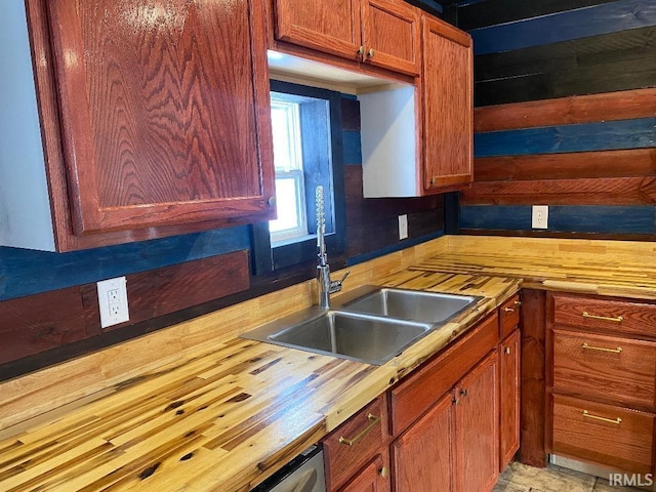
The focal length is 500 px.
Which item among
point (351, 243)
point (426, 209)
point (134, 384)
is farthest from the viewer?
point (426, 209)

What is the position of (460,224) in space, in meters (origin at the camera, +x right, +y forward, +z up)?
(0.83, 3.13, 0.13)

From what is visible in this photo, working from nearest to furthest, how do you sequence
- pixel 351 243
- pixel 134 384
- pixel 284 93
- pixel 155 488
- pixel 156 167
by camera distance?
pixel 155 488, pixel 156 167, pixel 134 384, pixel 284 93, pixel 351 243

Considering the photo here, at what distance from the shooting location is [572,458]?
7.70 feet

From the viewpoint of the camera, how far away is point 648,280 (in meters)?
2.20

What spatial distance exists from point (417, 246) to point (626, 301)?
1087 mm

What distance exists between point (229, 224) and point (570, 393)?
1.83m

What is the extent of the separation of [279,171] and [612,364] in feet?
5.43

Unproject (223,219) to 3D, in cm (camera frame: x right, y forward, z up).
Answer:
(-27, 129, 7)

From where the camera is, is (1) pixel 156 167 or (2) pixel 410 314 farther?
(2) pixel 410 314

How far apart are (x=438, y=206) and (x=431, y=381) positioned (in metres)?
1.64

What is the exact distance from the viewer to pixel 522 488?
7.57ft

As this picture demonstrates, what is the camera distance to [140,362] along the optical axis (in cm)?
144

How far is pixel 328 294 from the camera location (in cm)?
202

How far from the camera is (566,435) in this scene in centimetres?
234

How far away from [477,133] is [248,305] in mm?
1878

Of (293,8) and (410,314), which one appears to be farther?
(410,314)

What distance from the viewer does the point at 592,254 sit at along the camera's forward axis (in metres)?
2.68

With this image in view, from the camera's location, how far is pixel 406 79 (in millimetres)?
2074

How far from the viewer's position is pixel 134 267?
1.42 meters

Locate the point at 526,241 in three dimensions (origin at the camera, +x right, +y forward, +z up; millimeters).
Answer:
(1133, 2873, 26)

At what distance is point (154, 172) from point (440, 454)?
1312 millimetres

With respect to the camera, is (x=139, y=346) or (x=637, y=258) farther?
(x=637, y=258)
